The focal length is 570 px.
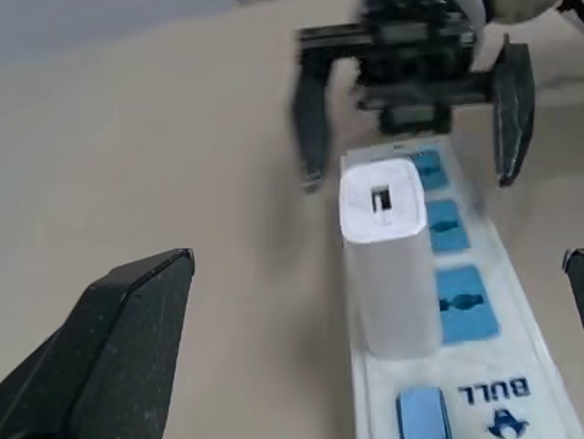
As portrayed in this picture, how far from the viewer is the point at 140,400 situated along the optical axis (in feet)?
0.255

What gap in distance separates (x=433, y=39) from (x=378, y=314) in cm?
14.0

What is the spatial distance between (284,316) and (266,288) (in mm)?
22

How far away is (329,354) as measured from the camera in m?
0.215

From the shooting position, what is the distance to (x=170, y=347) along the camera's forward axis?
0.092 metres

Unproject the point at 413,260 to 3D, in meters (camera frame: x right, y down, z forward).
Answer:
(0.032, 0.011, 0.148)

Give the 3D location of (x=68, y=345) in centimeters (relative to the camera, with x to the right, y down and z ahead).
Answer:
(-2.7, 1.5, 6.9)

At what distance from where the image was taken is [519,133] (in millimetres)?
196

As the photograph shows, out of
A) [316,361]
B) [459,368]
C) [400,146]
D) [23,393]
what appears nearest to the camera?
[23,393]

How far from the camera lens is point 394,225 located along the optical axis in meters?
0.148

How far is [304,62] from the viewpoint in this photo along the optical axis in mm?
250

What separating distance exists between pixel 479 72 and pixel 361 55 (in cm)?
5.2

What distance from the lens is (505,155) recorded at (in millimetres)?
197

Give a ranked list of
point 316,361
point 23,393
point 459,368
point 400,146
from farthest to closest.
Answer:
point 400,146 > point 316,361 > point 459,368 > point 23,393

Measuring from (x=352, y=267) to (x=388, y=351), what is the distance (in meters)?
0.030

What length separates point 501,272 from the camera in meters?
0.186

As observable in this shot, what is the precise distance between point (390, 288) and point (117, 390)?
95mm

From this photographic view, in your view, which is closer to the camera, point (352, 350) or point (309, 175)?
point (352, 350)

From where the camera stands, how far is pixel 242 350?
0.227m

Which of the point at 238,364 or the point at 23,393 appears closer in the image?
the point at 23,393

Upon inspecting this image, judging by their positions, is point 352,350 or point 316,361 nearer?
point 352,350

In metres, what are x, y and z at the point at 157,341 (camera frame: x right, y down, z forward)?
(-0.020, 0.018, 0.085)

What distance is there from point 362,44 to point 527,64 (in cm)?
7.0
